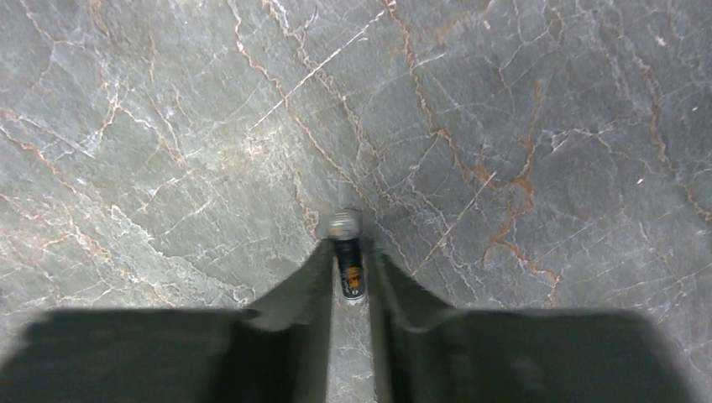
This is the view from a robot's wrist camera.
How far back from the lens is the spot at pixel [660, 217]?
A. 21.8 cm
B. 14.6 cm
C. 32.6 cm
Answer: B
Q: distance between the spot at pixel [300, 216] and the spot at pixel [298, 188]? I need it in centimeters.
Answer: 1.2 cm
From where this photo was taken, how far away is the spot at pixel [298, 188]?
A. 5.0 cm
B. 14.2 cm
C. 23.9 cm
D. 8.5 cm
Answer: B
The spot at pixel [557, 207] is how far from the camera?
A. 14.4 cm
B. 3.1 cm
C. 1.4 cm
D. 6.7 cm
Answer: A
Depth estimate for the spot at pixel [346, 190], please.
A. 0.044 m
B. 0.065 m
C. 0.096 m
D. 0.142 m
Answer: D
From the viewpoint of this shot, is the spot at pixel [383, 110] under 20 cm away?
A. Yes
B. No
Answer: A
